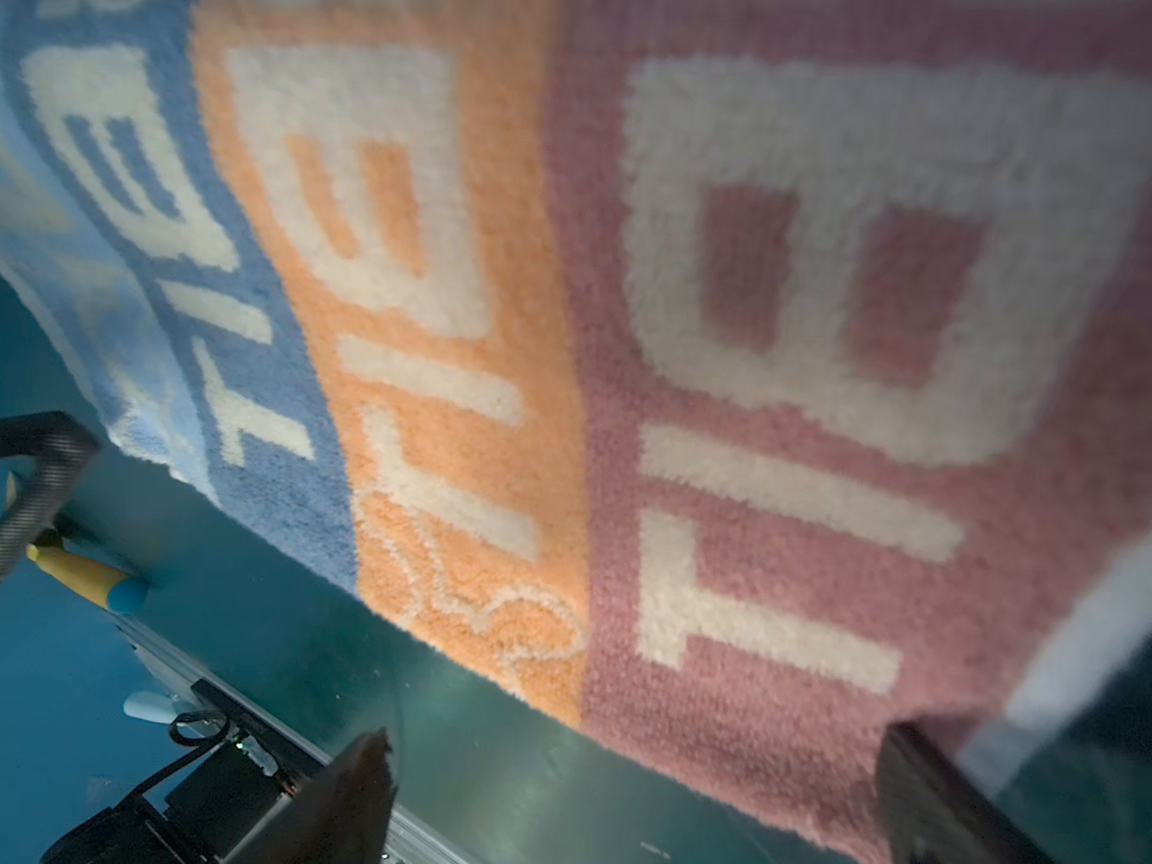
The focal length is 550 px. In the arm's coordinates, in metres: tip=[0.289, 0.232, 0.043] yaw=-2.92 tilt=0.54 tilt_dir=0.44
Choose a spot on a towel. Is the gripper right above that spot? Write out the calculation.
Towel: at (776, 359)
Where the gripper would land: (673, 662)
Offset right in the picture ≈ 0.010 m
Offset up in the picture ≈ 0.064 m
Picture right, in the arm's axes = (cos(yaw), sin(yaw)) = (cos(-2.92), sin(-2.92)) = (-0.976, -0.220)
Picture up, in the arm's axes = (-sin(yaw), cos(yaw)) = (0.220, -0.976)
Move = offset right * picture right + offset up * picture up = 0.010 * (-0.976, -0.220) + 0.064 * (0.220, -0.976) = (0.004, -0.065) m
Target = tip + move = (0.289, 0.232) + (0.004, -0.065) = (0.293, 0.167) m
Distance to move = sqrt(0.004^2 + (-0.065)^2) = 0.065 m
Lined up (within 0.02 m)? 0.065 >= 0.02, so no
